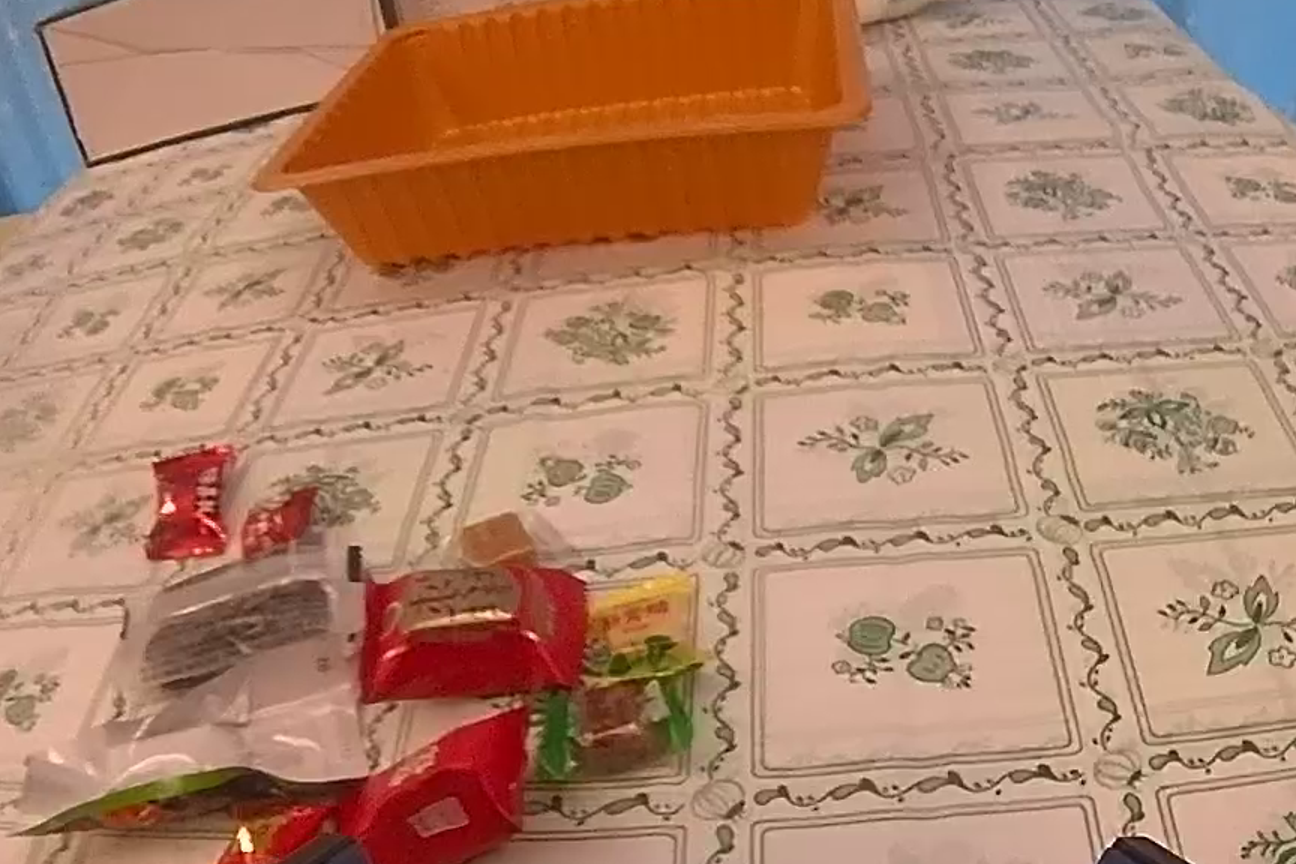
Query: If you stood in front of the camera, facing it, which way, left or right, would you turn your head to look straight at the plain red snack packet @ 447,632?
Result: Right
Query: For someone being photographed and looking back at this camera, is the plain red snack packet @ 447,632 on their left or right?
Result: Right
